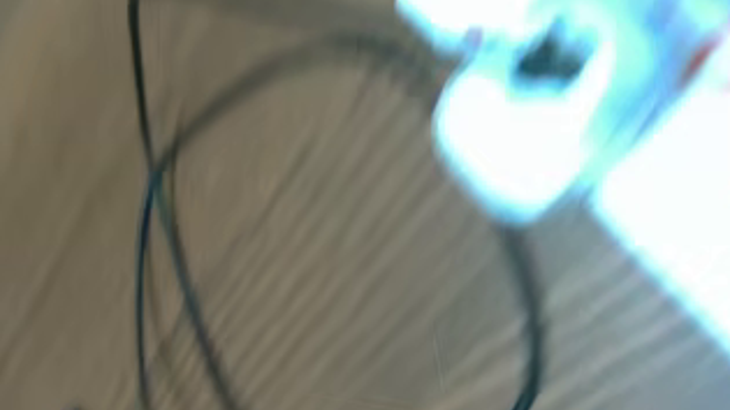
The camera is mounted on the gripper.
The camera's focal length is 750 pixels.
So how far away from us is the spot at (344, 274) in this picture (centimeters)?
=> 33.7 centimeters.
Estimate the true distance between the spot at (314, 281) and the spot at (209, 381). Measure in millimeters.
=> 95 millimeters.
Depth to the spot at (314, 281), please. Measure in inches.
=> 13.7 inches.
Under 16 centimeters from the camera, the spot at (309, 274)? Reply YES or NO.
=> NO.
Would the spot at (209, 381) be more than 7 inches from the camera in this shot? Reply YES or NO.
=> YES.
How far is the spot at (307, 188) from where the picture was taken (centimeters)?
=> 34.6 centimeters.
